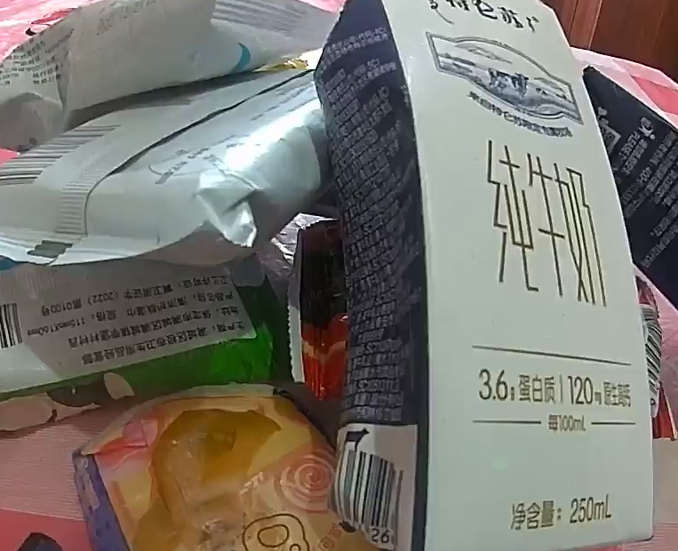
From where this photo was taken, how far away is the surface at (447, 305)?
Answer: 84mm
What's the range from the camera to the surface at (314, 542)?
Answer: 96mm
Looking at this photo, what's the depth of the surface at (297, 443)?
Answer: 112mm
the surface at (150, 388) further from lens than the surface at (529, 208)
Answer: yes
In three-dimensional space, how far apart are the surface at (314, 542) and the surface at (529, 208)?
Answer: 75mm
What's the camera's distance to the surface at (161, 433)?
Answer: 110mm
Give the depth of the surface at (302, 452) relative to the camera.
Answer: 111mm
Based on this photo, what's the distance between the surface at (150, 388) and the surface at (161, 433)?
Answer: 17mm
